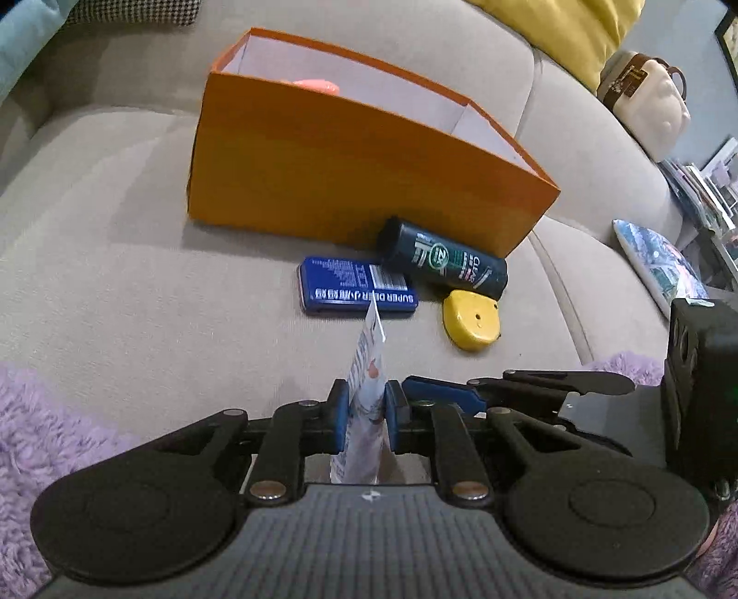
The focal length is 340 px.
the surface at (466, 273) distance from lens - 28.2 centimeters
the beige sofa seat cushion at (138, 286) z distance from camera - 18.0 centimeters
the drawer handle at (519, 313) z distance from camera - Not visible
